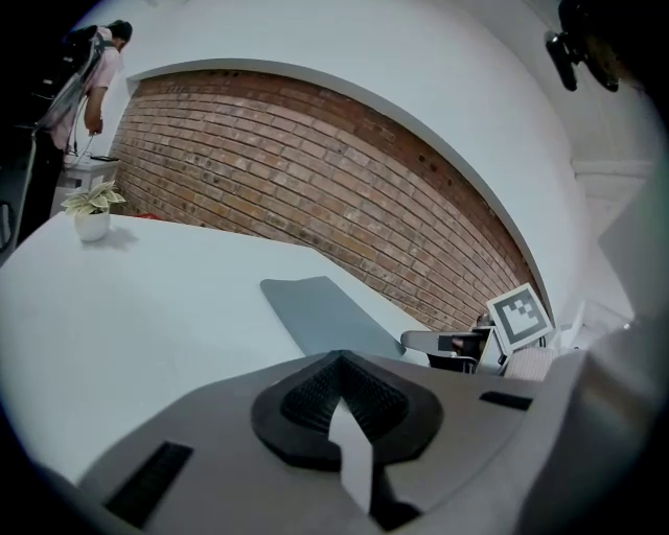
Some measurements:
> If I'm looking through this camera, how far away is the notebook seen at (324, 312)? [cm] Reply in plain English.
It's roughly 25.6 centimeters from the lens.
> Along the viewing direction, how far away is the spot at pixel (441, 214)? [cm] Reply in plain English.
The depth is 68.1 centimeters.
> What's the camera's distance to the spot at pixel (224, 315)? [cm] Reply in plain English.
Around 15.8 centimeters.
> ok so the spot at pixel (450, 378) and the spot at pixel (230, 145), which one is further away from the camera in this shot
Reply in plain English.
The spot at pixel (230, 145) lies farther out.
